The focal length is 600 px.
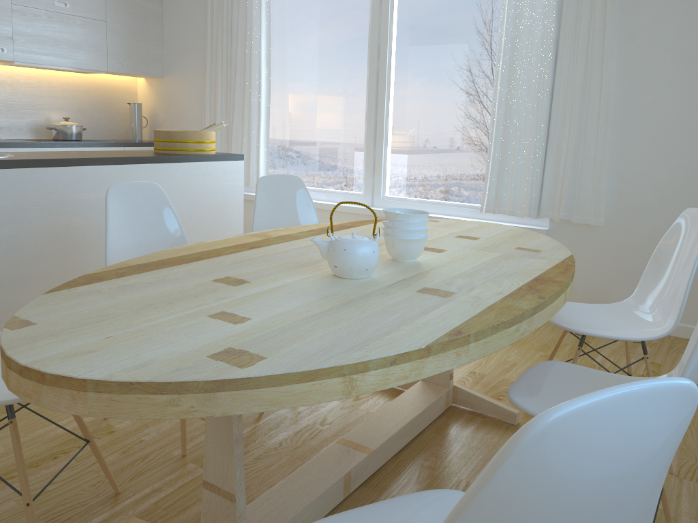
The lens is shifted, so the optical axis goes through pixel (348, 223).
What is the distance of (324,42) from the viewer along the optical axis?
4.78 meters

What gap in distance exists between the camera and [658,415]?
62 centimetres

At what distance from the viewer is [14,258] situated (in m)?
2.72

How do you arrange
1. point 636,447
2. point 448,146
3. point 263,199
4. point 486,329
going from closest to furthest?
point 636,447
point 486,329
point 263,199
point 448,146

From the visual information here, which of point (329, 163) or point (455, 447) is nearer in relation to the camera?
point (455, 447)

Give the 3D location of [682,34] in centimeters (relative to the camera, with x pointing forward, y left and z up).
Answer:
(335, -186, 105)

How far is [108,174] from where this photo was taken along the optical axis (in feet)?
10.1

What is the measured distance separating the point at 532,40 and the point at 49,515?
3.44 m

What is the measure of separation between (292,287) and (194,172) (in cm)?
218

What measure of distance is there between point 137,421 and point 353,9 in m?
3.42

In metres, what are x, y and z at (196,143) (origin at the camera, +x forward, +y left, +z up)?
(3.66, 0.92, 0.49)

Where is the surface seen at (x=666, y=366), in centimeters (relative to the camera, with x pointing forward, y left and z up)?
(307, -162, -73)

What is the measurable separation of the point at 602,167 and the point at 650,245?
0.54 metres

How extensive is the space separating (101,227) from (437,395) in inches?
73.5

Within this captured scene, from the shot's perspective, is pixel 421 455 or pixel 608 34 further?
pixel 608 34

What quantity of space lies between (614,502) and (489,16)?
3.84 m

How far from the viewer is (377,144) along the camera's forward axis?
15.0 feet

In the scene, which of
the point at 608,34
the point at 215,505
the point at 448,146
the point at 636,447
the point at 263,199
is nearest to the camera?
the point at 636,447

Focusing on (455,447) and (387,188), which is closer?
(455,447)

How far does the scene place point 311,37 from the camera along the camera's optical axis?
4.84 metres

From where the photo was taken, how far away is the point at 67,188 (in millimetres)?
2894

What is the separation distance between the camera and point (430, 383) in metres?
2.52

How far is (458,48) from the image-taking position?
13.7 ft
